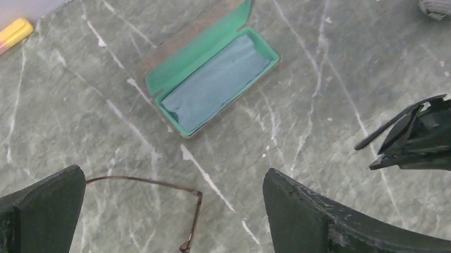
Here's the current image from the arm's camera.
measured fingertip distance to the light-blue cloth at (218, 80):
10 in.
